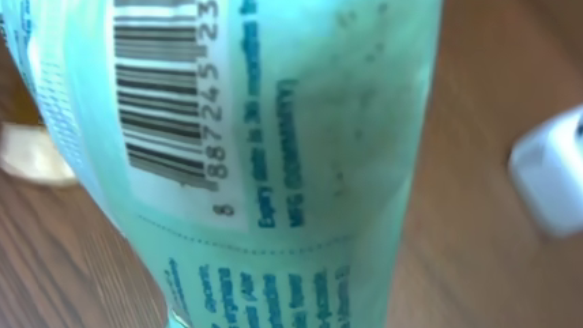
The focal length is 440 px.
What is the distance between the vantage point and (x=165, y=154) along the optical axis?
0.189 feet

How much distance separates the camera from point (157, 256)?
0.066 metres

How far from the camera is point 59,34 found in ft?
0.227

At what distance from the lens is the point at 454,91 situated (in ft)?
1.503

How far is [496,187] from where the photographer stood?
0.417m

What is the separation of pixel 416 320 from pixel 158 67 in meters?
0.353

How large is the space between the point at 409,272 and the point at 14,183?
0.339 metres

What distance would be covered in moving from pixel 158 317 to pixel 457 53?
39.5cm

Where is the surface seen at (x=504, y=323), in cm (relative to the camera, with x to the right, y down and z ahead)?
(18.1, 13.5, 36.3)

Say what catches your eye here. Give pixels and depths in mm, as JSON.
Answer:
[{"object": "packet", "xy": [274, 154], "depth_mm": 53}]

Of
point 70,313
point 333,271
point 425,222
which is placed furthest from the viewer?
point 425,222

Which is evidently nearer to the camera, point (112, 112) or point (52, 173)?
point (112, 112)

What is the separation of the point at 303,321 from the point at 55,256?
344 mm

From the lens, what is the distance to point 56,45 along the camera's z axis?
2.77 inches

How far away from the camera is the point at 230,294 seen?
0.060m

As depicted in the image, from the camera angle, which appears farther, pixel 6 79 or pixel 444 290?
pixel 6 79

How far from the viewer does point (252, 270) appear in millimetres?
57

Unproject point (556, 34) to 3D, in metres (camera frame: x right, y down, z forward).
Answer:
(0.305, -0.148, 0.511)
